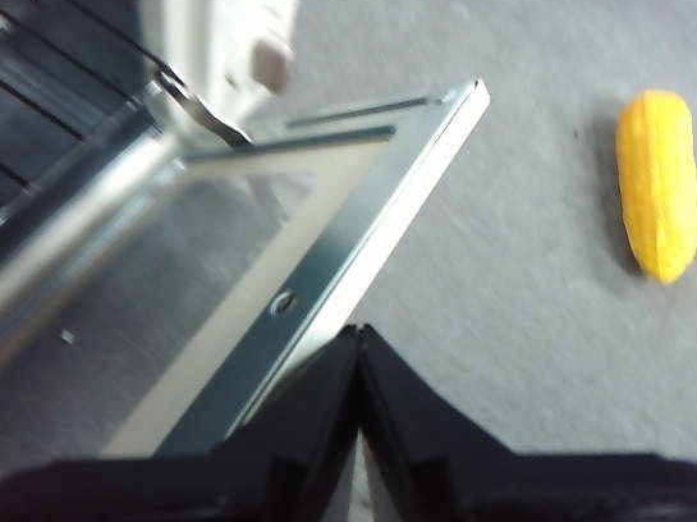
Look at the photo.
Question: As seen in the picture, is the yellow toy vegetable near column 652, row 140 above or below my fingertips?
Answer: above

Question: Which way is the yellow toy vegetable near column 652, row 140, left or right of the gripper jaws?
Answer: right

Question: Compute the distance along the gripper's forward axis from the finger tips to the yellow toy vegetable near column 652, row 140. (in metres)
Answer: 0.26 metres

